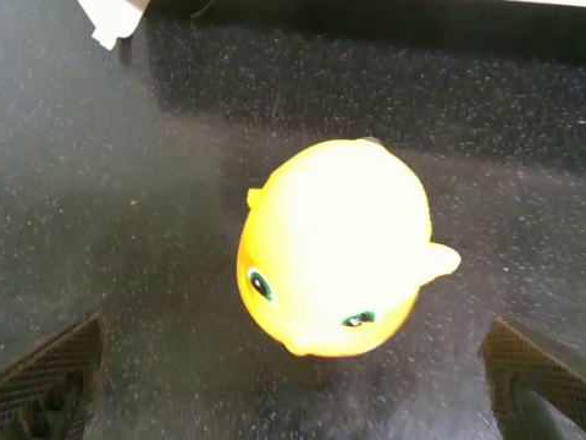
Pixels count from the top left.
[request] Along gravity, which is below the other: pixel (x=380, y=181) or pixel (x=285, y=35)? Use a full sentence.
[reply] The one that's lower is pixel (x=285, y=35).
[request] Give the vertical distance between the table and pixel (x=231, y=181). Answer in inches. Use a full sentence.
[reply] Pixel (x=231, y=181) is 0.0 inches above the table.
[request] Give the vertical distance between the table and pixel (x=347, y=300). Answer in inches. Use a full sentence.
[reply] Measured up from the table, pixel (x=347, y=300) is at 5.1 inches.
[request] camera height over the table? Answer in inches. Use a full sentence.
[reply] The camera is 9.4 inches above the table.
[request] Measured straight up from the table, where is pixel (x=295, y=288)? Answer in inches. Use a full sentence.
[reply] Pixel (x=295, y=288) is 5.1 inches above the table.
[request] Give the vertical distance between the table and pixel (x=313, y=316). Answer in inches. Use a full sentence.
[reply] Measured up from the table, pixel (x=313, y=316) is at 5.0 inches.
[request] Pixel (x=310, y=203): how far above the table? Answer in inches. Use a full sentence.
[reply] Measured up from the table, pixel (x=310, y=203) is at 5.4 inches.
